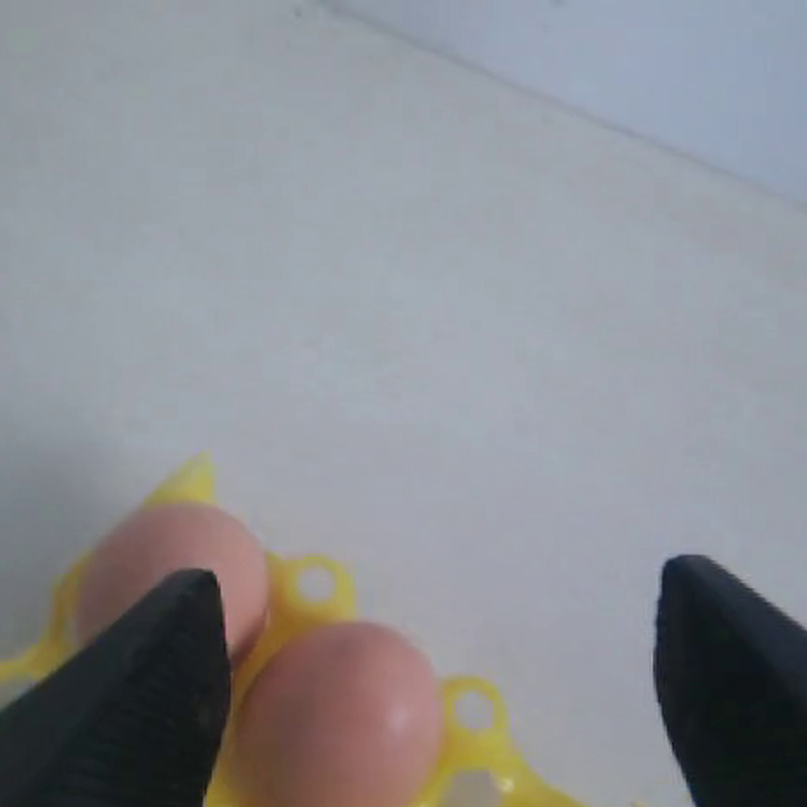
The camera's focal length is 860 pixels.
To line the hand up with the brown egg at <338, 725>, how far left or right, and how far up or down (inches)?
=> left: 0.7 in, then down: 1.9 in
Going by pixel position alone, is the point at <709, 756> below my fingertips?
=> yes
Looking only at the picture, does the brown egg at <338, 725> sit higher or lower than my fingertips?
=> lower
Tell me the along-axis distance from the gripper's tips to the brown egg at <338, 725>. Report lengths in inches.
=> about 1.5 in
